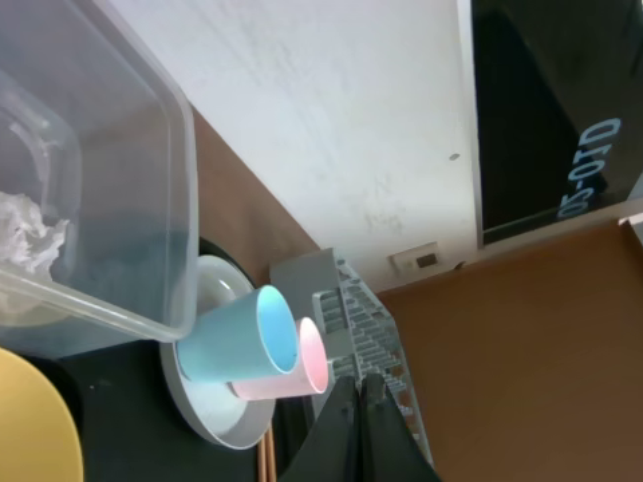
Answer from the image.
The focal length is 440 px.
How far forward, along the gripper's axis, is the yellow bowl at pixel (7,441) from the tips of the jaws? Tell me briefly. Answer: Around 0.063 m to go.
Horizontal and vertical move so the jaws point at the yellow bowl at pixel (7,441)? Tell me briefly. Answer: That's 0.159 m left and 0.093 m down.
